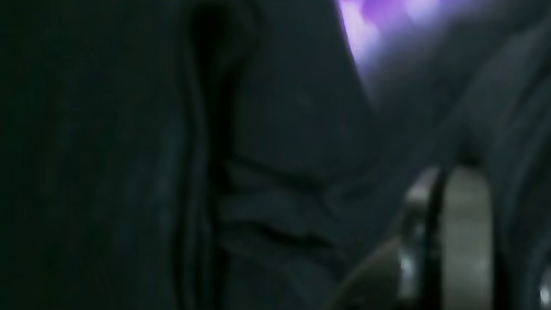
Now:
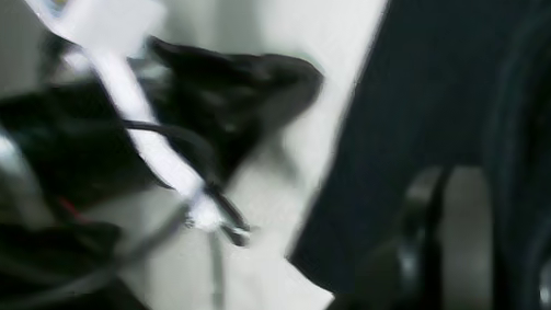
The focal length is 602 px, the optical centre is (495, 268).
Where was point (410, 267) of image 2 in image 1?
on the gripper
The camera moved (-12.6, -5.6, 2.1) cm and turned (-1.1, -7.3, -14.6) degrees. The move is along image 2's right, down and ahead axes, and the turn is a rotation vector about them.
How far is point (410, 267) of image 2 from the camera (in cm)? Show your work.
In image 1: it moves with the camera, so can't triangulate
Depth: about 9.2 cm
